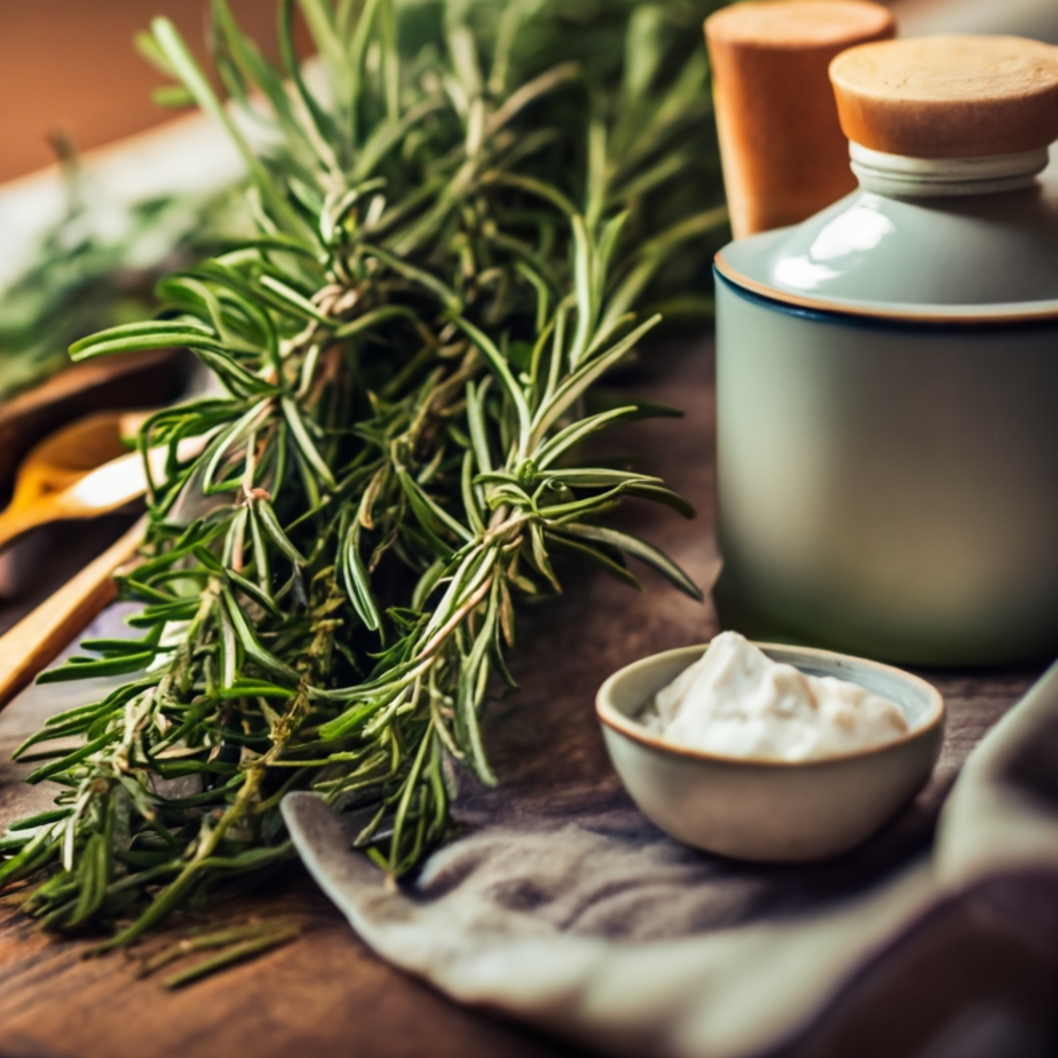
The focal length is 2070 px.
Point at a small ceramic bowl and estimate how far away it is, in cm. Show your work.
Location: (764, 784)
Endpoints: (613, 763), (931, 768)
Span in pixels = √((931 − 613)² + (768 − 763)²) = 318 px
Real span ≈ 6.0 cm
Distance from the camera = focal length × real span ÷ span in pixels = 2070 × 6.0 ÷ 318 = 39.1 cm
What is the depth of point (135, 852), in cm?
41.2
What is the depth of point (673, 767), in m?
0.39
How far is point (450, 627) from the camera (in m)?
0.42
